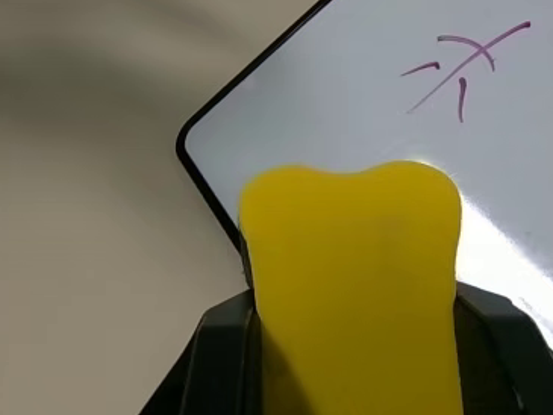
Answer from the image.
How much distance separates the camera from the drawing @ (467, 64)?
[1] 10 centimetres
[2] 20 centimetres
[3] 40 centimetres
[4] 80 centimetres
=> 2
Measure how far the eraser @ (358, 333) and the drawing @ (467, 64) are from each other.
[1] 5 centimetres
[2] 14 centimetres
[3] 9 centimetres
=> 2
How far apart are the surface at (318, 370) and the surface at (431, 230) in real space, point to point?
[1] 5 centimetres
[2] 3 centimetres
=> 2
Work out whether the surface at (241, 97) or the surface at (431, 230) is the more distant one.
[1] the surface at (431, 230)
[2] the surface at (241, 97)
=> 2
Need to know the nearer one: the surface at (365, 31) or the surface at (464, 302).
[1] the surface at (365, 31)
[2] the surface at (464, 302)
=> 2
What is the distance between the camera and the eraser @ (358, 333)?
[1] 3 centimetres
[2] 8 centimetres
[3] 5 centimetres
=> 2
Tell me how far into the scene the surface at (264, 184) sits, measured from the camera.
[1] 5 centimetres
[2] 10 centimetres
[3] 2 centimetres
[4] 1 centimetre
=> 2
